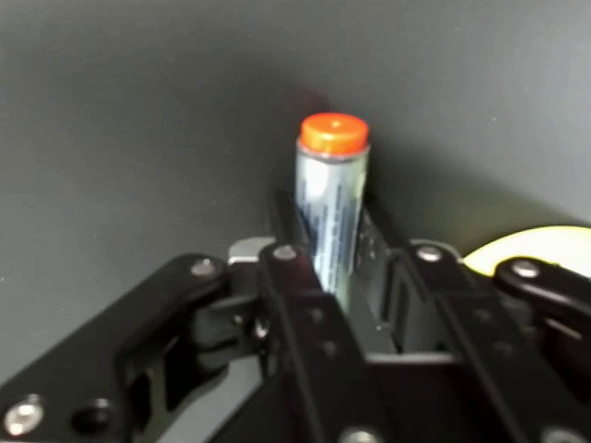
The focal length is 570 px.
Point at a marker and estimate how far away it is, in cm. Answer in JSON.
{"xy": [330, 167], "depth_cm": 14.7}
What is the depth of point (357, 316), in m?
0.19
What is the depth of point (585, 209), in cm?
17.7
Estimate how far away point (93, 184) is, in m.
0.17
